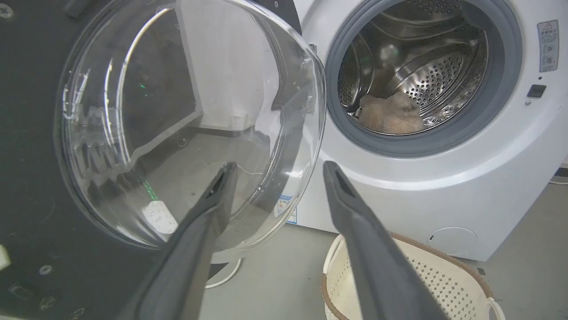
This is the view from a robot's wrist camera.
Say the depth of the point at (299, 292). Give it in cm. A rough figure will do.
Roughly 55cm.
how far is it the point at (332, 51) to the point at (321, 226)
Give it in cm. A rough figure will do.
49cm
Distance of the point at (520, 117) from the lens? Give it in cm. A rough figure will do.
The depth is 38cm.
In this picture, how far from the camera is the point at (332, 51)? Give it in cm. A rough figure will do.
It's roughly 42cm from the lens.
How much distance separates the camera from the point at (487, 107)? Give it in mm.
Roughly 393mm.
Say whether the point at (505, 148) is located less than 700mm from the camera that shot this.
yes
